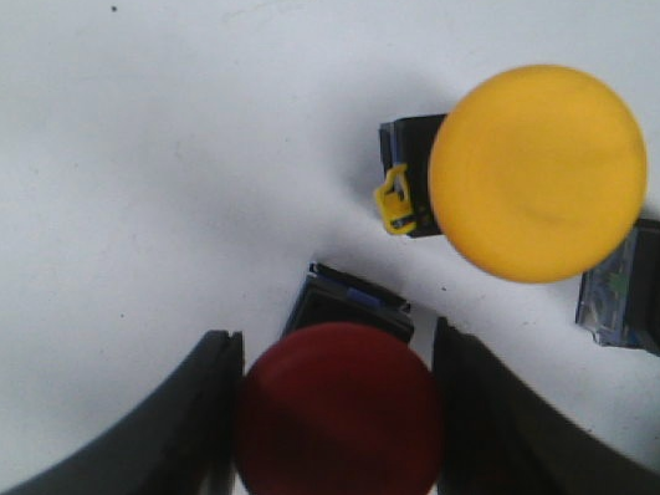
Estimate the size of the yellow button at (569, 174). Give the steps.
Physical size ≈ 3.8 cm
Edge pixels: (429, 174), (645, 174)
Size in the image = 645 - 429 = 216 px
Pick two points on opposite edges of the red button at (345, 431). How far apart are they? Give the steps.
Physical size ≈ 3.7 cm
Edge pixels: (236, 431), (443, 431)
Size in the image = 443 - 236 = 207 px
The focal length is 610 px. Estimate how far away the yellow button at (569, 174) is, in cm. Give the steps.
Depth = focal length * physical size / size in the image = 610 * 3.8 / 216 = 10.7 cm
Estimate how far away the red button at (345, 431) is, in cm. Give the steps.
Depth = focal length * physical size / size in the image = 610 * 3.7 / 207 = 10.9 cm
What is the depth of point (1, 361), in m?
0.175
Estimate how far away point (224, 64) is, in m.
0.172
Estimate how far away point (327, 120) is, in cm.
17.6
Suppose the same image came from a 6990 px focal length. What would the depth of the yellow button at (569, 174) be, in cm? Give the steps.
Depth = focal length * physical size / size in the image = 6990 * 3.8 / 216 = 123.0 cm
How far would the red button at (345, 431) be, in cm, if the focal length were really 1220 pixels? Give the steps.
Depth = focal length * physical size / size in the image = 1220 * 3.7 / 207 = 21.8 cm
